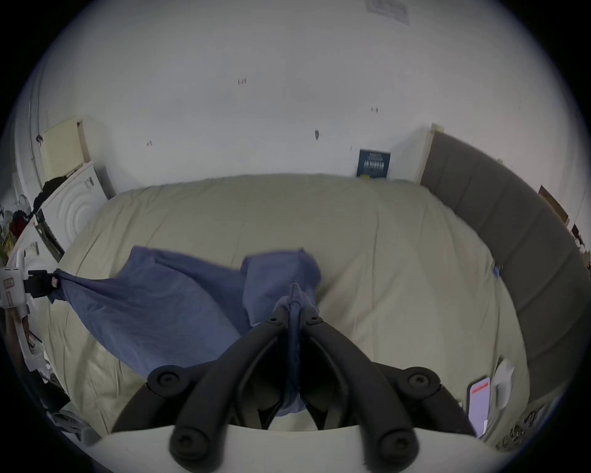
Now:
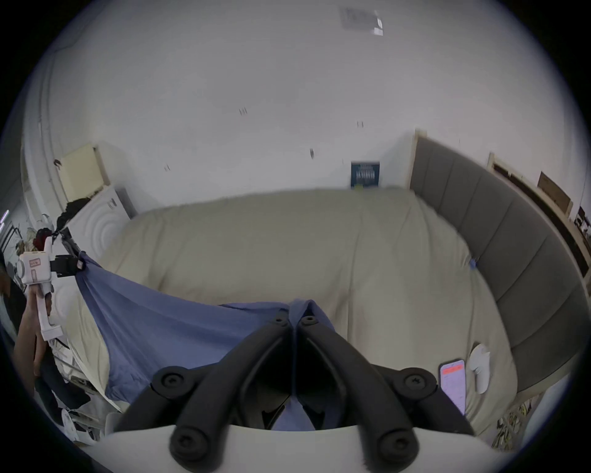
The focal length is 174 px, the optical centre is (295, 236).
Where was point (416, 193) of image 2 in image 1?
[430, 190]
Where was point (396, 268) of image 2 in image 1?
[422, 276]
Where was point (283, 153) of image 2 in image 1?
[283, 131]
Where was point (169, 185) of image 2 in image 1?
[152, 163]
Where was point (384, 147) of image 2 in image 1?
[397, 138]
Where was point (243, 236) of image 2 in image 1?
[229, 223]
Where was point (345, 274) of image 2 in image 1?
[363, 282]
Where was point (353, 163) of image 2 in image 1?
[362, 152]
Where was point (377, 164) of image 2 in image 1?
[387, 156]
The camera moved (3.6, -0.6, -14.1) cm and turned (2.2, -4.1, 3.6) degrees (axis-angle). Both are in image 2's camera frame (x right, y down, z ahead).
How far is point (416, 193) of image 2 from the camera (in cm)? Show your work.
Match in image 1: (430, 190)
Lens distortion: too large to triangulate
Estimated depth ≈ 76.4 cm
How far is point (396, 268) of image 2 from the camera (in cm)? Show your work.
Match in image 1: (422, 276)
Lens distortion: too large to triangulate
Estimated depth ≈ 45.9 cm
